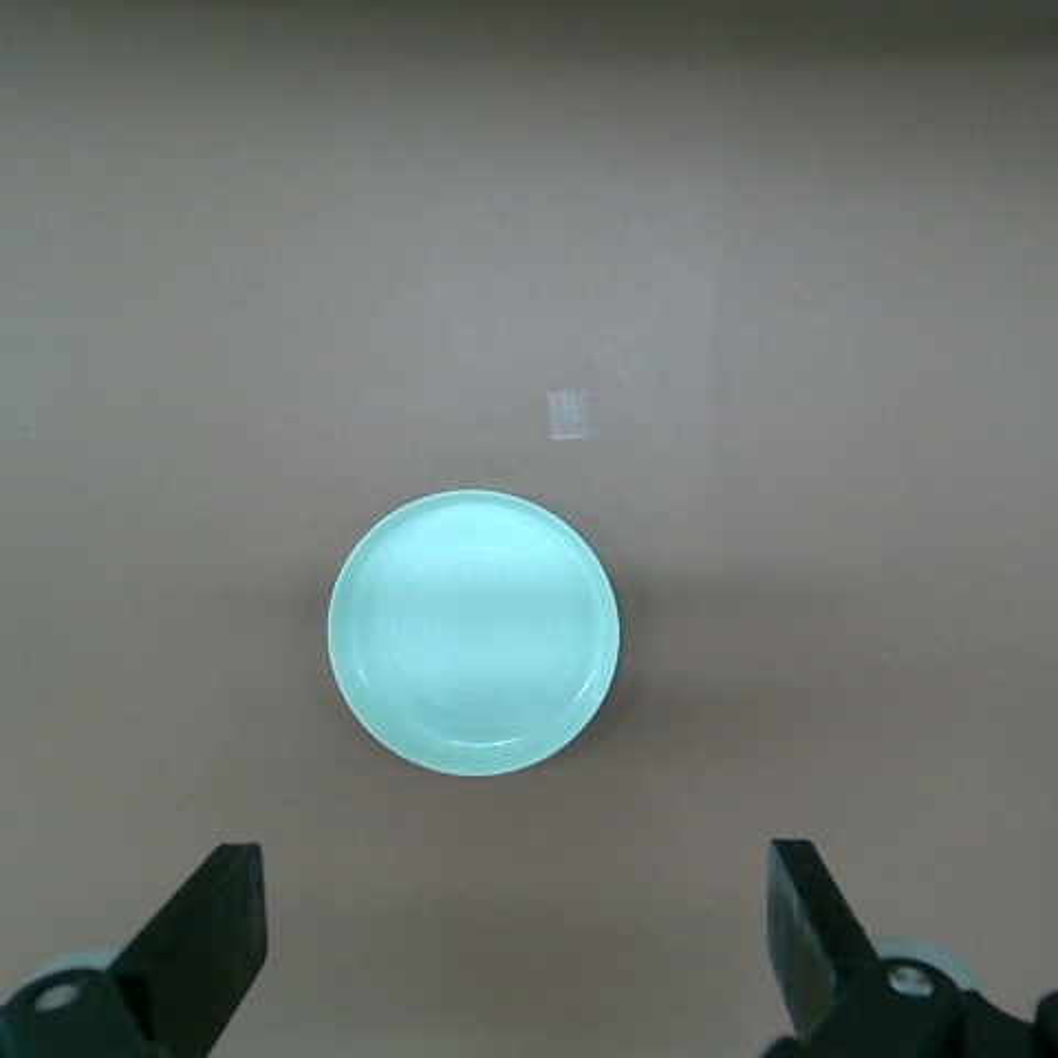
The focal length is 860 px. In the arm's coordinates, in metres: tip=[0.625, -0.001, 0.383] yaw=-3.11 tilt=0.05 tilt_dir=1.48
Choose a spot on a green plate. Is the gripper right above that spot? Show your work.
Green plate: at (472, 611)
Going straight down, the gripper lands at: (559, 552)
Offset right in the picture ≈ -0.057 m
Offset up in the picture ≈ -0.037 m
Picture right, in the arm's axes = (cos(yaw), sin(yaw)) = (cos(-3.11), sin(-3.11)) = (-1.000, -0.032)
Picture up, in the arm's axes = (-sin(yaw), cos(yaw)) = (0.032, -1.000)
Move = offset right × picture right + offset up × picture up = -0.057 × (-1.000, -0.032) + (-0.037) × (0.032, -1.000) = (0.056, 0.039) m
Target = tip + move = (0.625, -0.001) + (0.056, 0.039) = (0.681, 0.038) m
Length of the move = √(0.056² + 0.039²) = 0.068 m
Lined up (within 0.02 m)? 0.068 ≥ 0.02, so no
